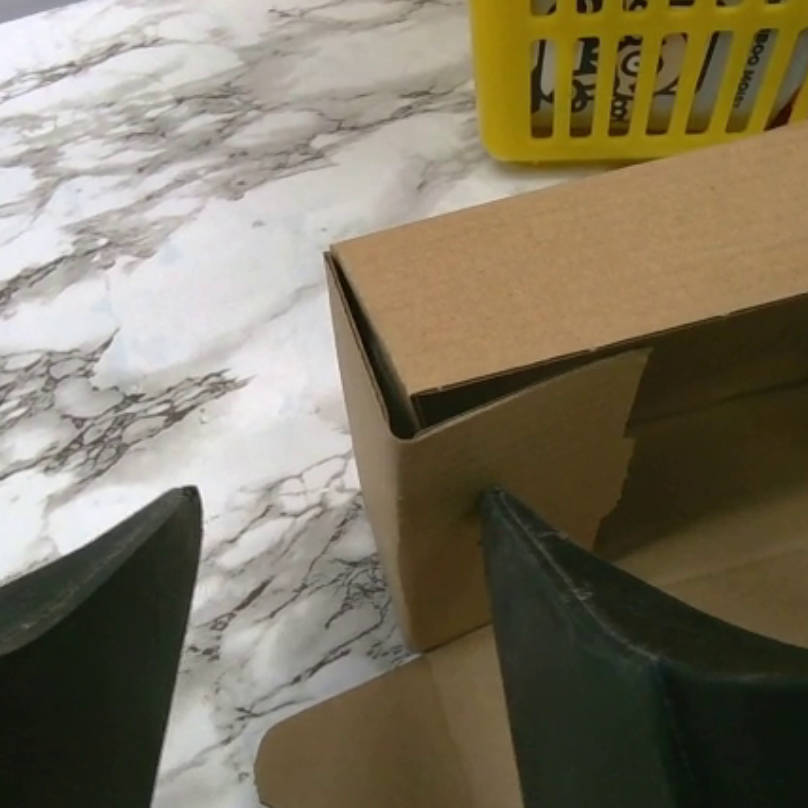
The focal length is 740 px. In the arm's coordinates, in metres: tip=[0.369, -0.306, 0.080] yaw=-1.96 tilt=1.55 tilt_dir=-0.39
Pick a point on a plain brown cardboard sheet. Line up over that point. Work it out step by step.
Plain brown cardboard sheet: at (803, 509)
Going straight down, the gripper lands at: (368, 628)
Error right in the picture ≈ 0.123 m
Error up in the picture ≈ 0.029 m
Picture right, in the arm's axes = (cos(yaw), sin(yaw)) = (cos(-1.96), sin(-1.96)) = (-0.379, -0.925)
Picture up, in the arm's axes = (-sin(yaw), cos(yaw)) = (0.925, -0.379)
Move = error right · picture right + error up · picture up = 0.123 · (-0.379, -0.925) + 0.029 · (0.925, -0.379) = (-0.020, -0.125) m
Goal = tip + move = (0.369, -0.306) + (-0.020, -0.125) = (0.349, -0.431) m
Distance to move = √((-0.020)² + (-0.125)²) = 0.127 m
Lined up before moving (within 0.02 m)? 0.127 ≥ 0.02, so no
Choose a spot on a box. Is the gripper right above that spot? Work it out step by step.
Box: at (663, 405)
Going straight down, the gripper lands at: (368, 628)
Error right in the picture ≈ 0.092 m
Error up in the picture ≈ 0.064 m
Picture right, in the arm's axes = (cos(yaw), sin(yaw)) = (cos(-1.96), sin(-1.96)) = (-0.379, -0.925)
Picture up, in the arm's axes = (-sin(yaw), cos(yaw)) = (0.925, -0.379)
Move = error right · picture right + error up · picture up = 0.092 · (-0.379, -0.925) + 0.064 · (0.925, -0.379) = (0.024, -0.109) m
Goal = tip + move = (0.369, -0.306) + (0.024, -0.109) = (0.393, -0.415) m
Distance to move = √(0.024² + (-0.109)²) = 0.112 m
Lined up (within 0.02 m)? 0.112 ≥ 0.02, so no
